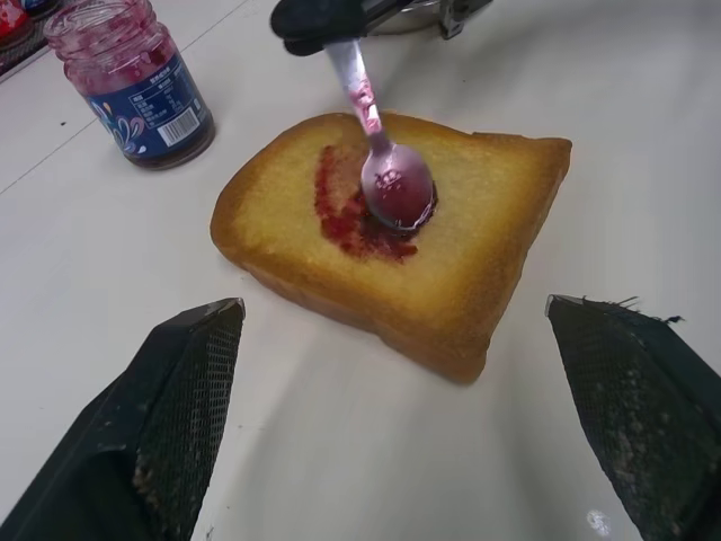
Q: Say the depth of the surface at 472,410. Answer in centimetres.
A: It's roughly 14.8 centimetres from the lens.
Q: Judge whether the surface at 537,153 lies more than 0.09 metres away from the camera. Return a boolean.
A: True
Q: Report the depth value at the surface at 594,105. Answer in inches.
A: Depth: 8.9 inches.
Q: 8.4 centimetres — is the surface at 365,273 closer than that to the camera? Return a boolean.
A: False
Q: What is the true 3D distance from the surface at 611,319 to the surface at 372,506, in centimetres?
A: Roughly 9.6 centimetres in a straight line.
